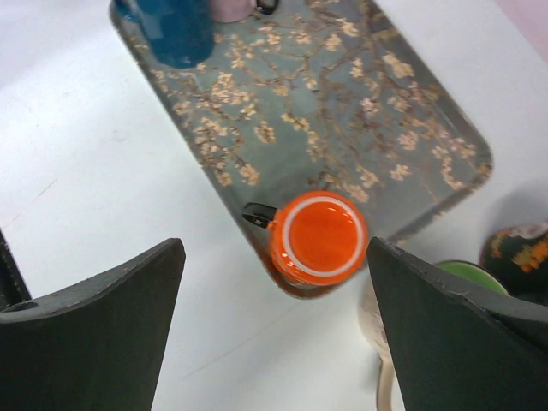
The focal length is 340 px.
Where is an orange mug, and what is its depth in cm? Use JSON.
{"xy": [318, 239], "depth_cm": 29.3}
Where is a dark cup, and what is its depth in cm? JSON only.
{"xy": [520, 250], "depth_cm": 32.7}
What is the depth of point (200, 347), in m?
0.344
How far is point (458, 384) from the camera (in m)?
0.078
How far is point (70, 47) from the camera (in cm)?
41.1
